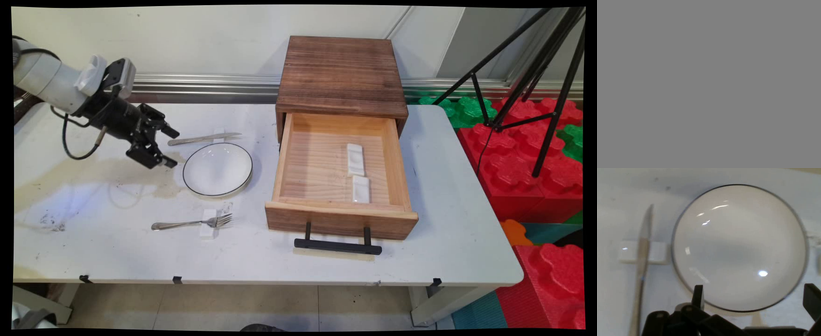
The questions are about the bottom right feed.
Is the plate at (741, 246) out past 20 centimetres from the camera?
yes

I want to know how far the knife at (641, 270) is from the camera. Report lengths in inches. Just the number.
13.4

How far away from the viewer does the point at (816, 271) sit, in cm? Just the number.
31.8

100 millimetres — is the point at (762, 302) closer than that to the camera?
no

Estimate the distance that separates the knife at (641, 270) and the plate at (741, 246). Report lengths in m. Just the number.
0.154

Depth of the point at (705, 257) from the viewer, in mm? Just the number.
336

